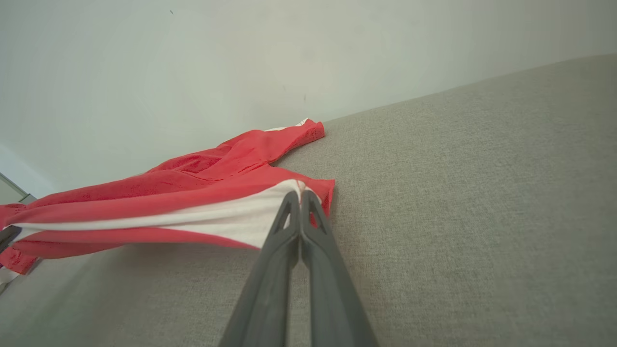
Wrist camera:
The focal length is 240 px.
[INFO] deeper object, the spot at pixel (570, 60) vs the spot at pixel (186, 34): spot at pixel (186, 34)
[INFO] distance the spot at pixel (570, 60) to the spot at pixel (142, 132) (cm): 88.6
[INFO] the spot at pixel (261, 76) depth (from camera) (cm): 49.7
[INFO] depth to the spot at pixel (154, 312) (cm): 19.2
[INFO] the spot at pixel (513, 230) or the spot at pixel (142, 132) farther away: spot at pixel (142, 132)
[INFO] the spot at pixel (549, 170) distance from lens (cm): 16.0
